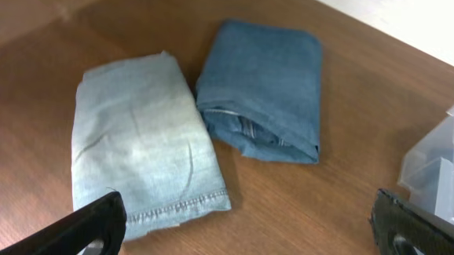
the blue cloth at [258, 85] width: 187mm
